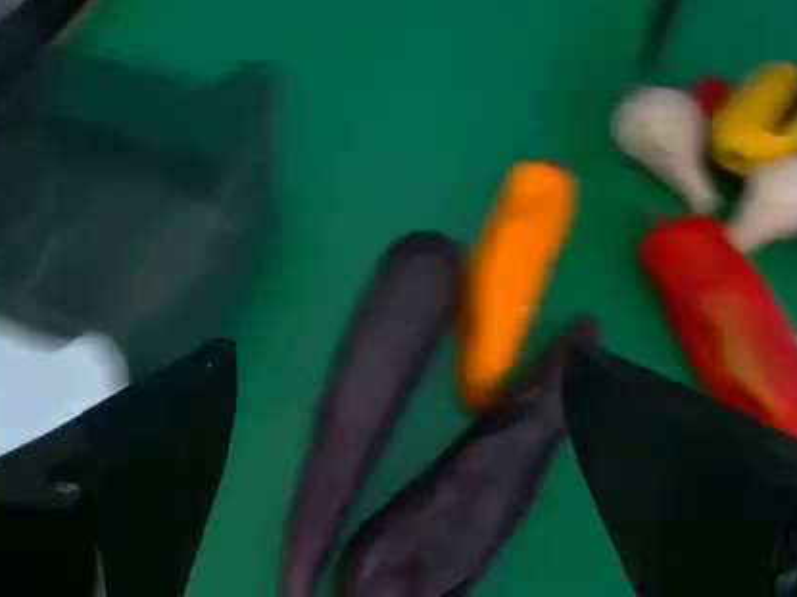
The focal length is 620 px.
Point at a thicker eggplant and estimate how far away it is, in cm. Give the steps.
Pixel: (406, 315)
Edge pixels: (284, 555), (443, 237)
Apparent size = sqrt((443 - 284)^2 + (555 - 237)^2) = 356 px
Real size ≈ 14.4 cm
Distance = focal length * real size / apparent size = 620 * 14.4 / 356 = 25.1 cm
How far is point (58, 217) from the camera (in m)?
0.316
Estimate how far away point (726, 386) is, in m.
0.261
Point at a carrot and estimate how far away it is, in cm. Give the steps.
Pixel: (529, 223)
Edge pixels: (461, 393), (553, 165)
Apparent size = sqrt((553 - 461)^2 + (393 - 165)^2) = 246 px
Real size ≈ 11.6 cm
Distance = focal length * real size / apparent size = 620 * 11.6 / 246 = 29.2 cm
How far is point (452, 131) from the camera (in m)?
0.343
